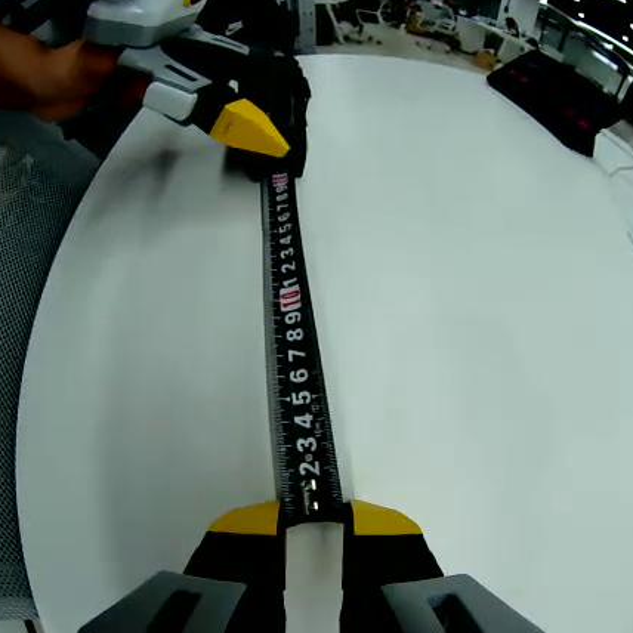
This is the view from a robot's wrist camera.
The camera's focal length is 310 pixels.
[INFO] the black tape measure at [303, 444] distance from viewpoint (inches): 4
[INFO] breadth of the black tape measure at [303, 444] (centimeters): 2
